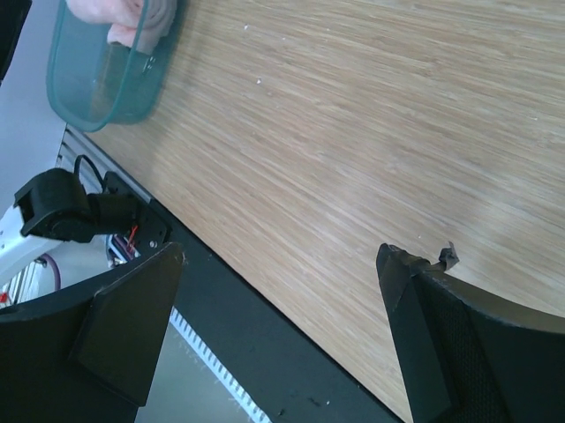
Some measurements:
| measured depth of the towel located at <122, 13> (meters) | 0.440 |
| the towel located at <122, 13> lateral offset from jaws (meters; count right as positive) | -0.207 |
